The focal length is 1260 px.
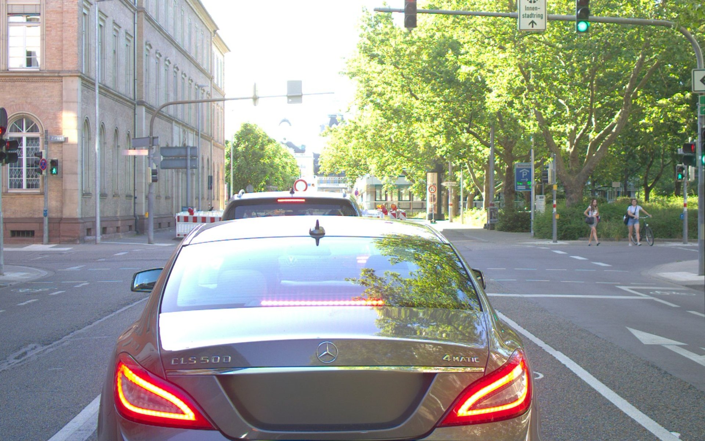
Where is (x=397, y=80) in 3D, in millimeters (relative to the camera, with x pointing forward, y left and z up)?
(71165, -2652, 7610)

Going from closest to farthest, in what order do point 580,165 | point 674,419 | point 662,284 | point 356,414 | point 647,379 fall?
point 356,414, point 674,419, point 647,379, point 662,284, point 580,165

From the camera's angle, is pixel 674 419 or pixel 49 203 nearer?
pixel 674 419

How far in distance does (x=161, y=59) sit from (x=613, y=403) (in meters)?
51.7

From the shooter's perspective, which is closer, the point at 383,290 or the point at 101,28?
the point at 383,290

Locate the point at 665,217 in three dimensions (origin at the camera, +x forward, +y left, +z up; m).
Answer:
(50.15, -12.55, -0.07)

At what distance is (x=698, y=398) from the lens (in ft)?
33.0

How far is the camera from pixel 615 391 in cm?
1031

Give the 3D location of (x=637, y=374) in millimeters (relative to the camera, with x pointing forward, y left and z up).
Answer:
(11340, -2592, -1414)

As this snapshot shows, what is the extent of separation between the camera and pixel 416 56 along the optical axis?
234 ft

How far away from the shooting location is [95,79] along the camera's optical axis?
148ft

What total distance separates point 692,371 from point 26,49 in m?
37.0

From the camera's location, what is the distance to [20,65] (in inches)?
1750

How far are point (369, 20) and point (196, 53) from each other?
10035mm

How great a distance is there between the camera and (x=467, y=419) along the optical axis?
183 inches

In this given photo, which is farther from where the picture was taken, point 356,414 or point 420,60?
point 420,60

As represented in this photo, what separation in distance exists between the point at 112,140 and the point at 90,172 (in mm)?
5301

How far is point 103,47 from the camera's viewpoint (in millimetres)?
46990

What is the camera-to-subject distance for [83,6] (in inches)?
1740

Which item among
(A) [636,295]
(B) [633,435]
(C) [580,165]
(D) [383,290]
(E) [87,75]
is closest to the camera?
(D) [383,290]

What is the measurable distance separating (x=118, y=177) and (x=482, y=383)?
152ft

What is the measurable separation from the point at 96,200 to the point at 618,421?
3839 centimetres

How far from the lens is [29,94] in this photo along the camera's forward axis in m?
44.4
